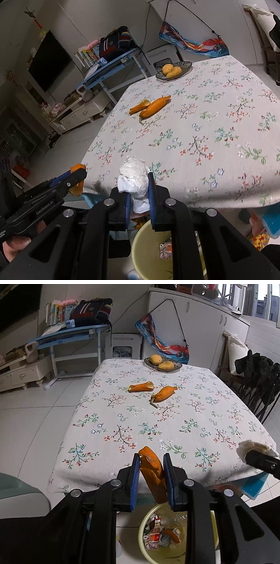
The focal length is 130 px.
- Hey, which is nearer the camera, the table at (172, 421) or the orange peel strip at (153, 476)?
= orange peel strip
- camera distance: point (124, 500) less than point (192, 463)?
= Yep
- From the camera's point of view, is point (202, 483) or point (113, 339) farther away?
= point (113, 339)
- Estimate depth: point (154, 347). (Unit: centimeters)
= 110.7
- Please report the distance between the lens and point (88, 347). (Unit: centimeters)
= 123.2
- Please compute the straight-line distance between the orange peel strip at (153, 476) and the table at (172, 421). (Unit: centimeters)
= 16.5
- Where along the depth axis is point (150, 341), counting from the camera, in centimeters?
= 106.7
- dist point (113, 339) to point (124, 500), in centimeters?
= 134.0
